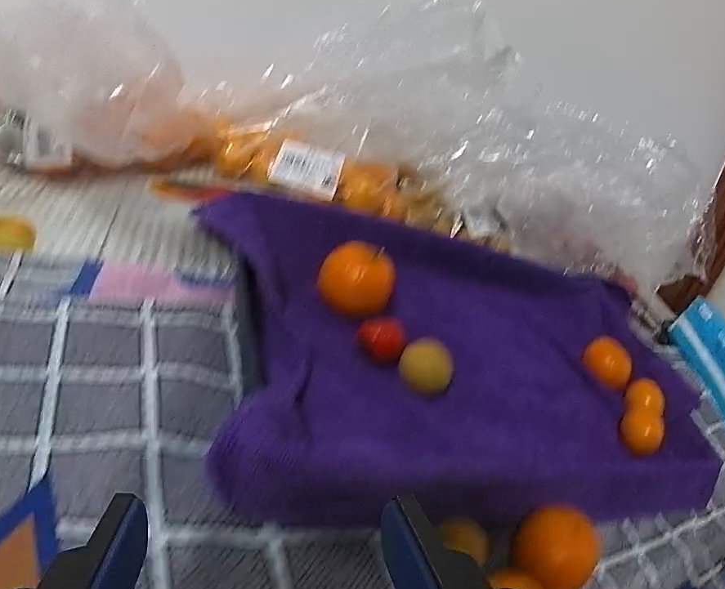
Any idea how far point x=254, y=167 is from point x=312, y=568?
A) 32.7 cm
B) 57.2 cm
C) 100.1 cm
A
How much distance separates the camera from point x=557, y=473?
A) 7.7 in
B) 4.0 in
A
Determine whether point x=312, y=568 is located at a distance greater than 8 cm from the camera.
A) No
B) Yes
B
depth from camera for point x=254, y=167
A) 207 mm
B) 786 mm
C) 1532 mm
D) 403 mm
D
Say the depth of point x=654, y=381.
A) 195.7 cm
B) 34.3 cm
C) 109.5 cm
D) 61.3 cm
B
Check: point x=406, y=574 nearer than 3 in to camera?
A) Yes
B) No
B
